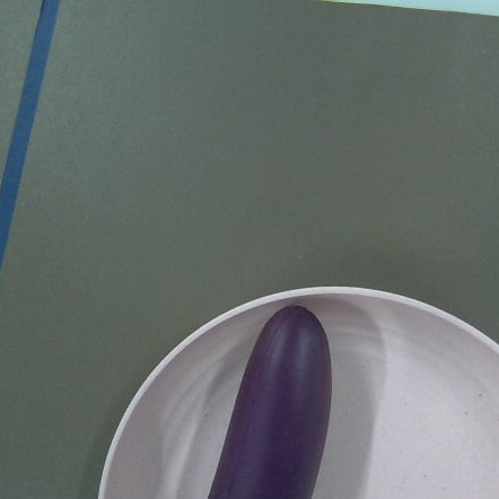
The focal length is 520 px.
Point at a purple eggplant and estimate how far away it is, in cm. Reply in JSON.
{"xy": [259, 497], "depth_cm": 19.6}
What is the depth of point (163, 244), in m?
0.258
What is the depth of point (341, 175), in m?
0.248
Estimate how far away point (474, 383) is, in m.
0.220
